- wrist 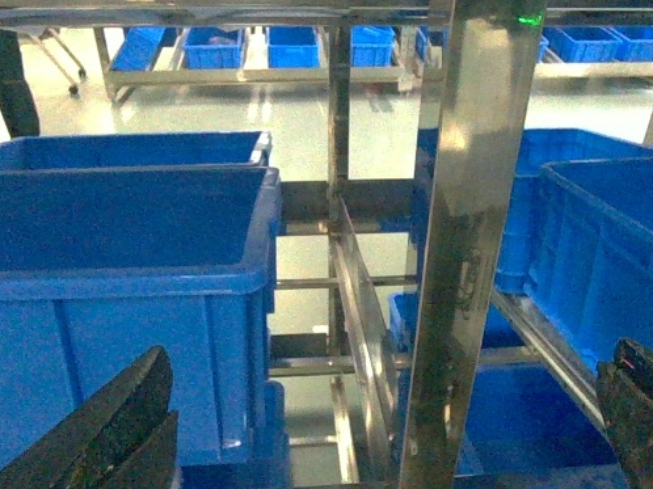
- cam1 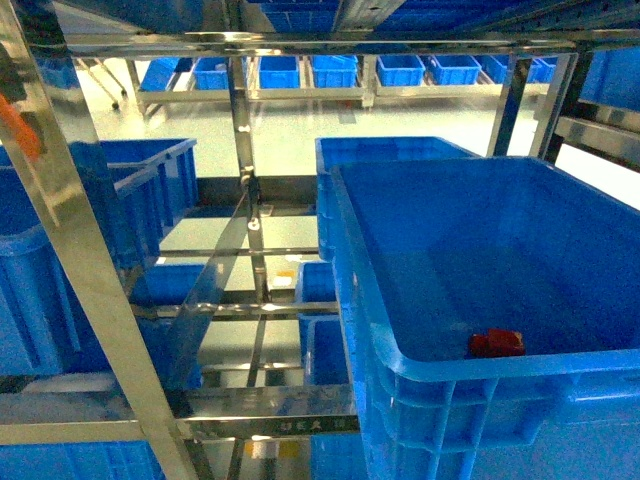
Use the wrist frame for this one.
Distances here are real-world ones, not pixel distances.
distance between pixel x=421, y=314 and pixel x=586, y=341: 34.8 cm.
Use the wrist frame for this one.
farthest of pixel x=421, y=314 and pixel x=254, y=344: Pixel x=254, y=344.
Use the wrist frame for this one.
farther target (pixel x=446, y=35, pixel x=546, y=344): Pixel x=546, y=344.
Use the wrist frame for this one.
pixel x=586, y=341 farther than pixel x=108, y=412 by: 46.2 cm.
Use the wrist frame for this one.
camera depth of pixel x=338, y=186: 104.7 cm.
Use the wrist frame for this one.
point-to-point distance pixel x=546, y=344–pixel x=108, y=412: 58.7 cm.
